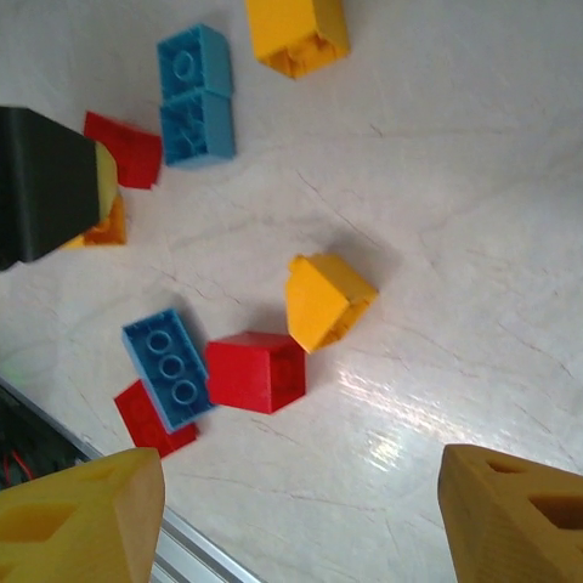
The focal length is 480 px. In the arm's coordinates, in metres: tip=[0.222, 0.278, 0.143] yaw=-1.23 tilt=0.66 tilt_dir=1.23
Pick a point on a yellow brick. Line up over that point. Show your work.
Yellow brick: at (299, 35)
Going straight down, the gripper lands at: (456, 356)
Gap right in the picture ≈ -0.054 m
Gap up in the picture ≈ 0.134 m
Picture right, in the arm's axes = (cos(yaw), sin(yaw)) = (cos(-1.23), sin(-1.23)) = (0.334, -0.942)
Picture up, in the arm's axes = (-sin(yaw), cos(yaw)) = (0.942, 0.334)
Move = gap right · picture right + gap up · picture up = -0.054 · (0.334, -0.942) + 0.134 · (0.942, 0.334) = (0.108, 0.096) m
New position = tip + move = (0.222, 0.278) + (0.108, 0.096) = (0.330, 0.374) m
Distance to move = √(0.108² + 0.096²) = 0.144 m
Lined up to begin with (within 0.02 m)? 0.144 ≥ 0.02, so no
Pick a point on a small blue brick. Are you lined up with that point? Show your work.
Small blue brick: at (198, 139)
Going straight down, the gripper lands at: (456, 356)
Gap right in the picture ≈ -0.130 m
Gap up in the picture ≈ 0.108 m
Picture right, in the arm's axes = (cos(yaw), sin(yaw)) = (cos(-1.23), sin(-1.23)) = (0.334, -0.942)
Picture up, in the arm's axes = (-sin(yaw), cos(yaw)) = (0.942, 0.334)
Move = gap right · picture right + gap up · picture up = -0.130 · (0.334, -0.942) + 0.108 · (0.942, 0.334) = (0.058, 0.159) m
New position = tip + move = (0.222, 0.278) + (0.058, 0.159) = (0.280, 0.437) m
Distance to move = √(0.058² + 0.159²) = 0.169 m
Lined up (within 0.02 m)? 0.169 ≥ 0.02, so no
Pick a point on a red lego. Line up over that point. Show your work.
Red lego: at (255, 367)
Going straight down, the gripper lands at: (456, 356)
Gap right in the picture ≈ -0.084 m
Gap up in the picture ≈ -0.007 m
Picture right, in the arm's axes = (cos(yaw), sin(yaw)) = (cos(-1.23), sin(-1.23)) = (0.334, -0.942)
Picture up, in the arm's axes = (-sin(yaw), cos(yaw)) = (0.942, 0.334)
Move = gap right · picture right + gap up · picture up = -0.084 · (0.334, -0.942) + (-0.007) · (0.942, 0.334) = (-0.035, 0.077) m
New position = tip + move = (0.222, 0.278) + (-0.035, 0.077) = (0.187, 0.355) m
Distance to move = √((-0.035)² + 0.077²) = 0.085 m
Lined up to begin with (within 0.02 m)? 0.085 ≥ 0.02, so no
